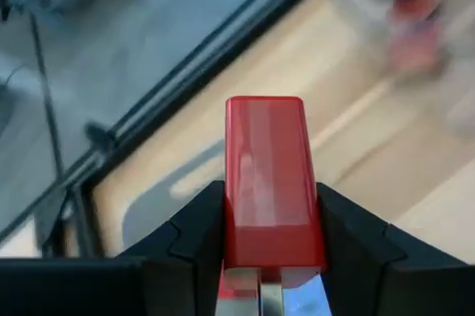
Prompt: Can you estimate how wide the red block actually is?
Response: 2.5 centimetres.

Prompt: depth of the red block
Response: 8.4 centimetres.

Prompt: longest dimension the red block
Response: 5.7 centimetres.

